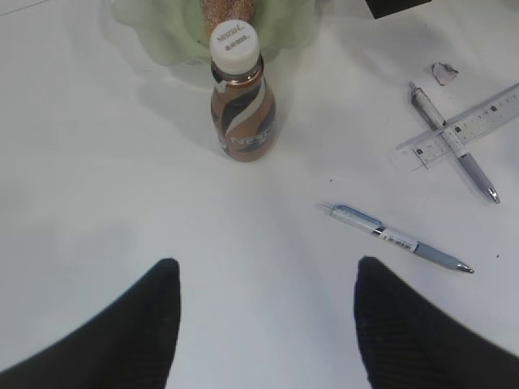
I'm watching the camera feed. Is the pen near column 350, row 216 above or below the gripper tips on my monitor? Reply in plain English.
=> In the frame, the pen near column 350, row 216 is above the gripper tips.
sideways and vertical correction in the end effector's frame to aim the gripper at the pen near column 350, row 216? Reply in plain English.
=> The gripper should go 8.2 centimetres right and 9.5 centimetres down.
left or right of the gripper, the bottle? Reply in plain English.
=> Going by the photo, left.
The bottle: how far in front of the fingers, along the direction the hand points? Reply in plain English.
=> 19.7 centimetres in the pointing direction.
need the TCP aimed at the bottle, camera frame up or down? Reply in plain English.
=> Up in the wrist-cam view.
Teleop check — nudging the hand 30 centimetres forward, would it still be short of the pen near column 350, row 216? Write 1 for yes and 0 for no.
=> 0
